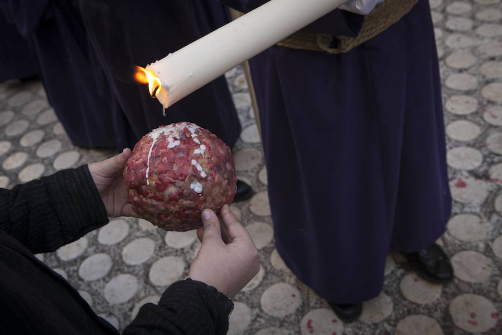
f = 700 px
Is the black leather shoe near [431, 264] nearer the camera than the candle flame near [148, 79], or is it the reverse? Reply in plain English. Of the black leather shoe near [431, 264] and the candle flame near [148, 79], the lower depth value goes to the candle flame.
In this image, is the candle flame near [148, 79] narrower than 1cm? no
